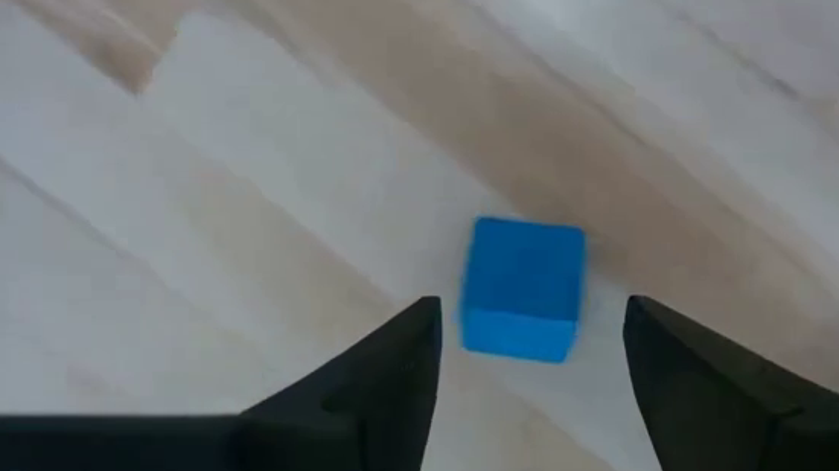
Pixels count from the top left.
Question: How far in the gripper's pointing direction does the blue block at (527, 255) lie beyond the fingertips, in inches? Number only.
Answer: 1.1

